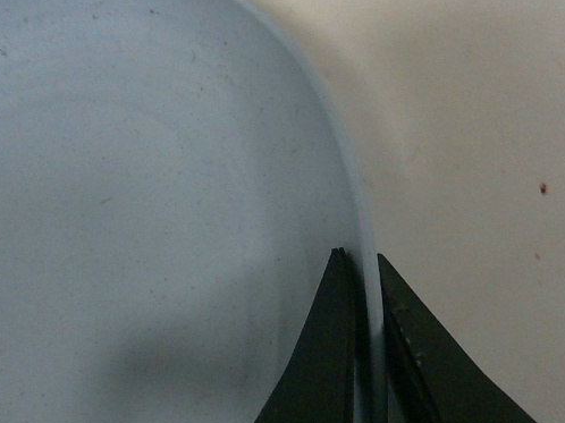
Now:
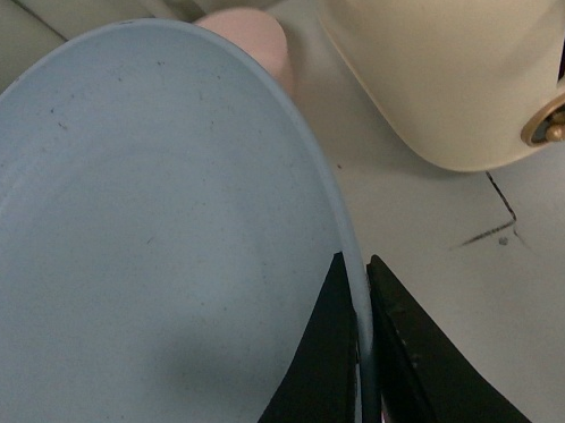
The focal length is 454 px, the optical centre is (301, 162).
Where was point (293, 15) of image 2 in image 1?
out of view
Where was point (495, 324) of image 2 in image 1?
out of view
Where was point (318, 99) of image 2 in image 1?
out of view
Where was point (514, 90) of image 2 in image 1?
out of view
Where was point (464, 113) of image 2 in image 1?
out of view
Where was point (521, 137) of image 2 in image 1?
out of view
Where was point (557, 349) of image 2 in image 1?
out of view
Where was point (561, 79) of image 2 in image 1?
out of view
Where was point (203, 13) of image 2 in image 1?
out of view
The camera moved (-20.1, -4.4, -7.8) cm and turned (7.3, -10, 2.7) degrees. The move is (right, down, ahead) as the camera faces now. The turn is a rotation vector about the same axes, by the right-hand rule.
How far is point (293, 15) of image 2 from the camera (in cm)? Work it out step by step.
Same point in image 1: out of view, so can't triangulate
Estimated depth ≈ 39.8 cm
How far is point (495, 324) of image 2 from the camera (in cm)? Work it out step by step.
Same point in image 1: out of view, so can't triangulate
Estimated depth ≈ 23.7 cm
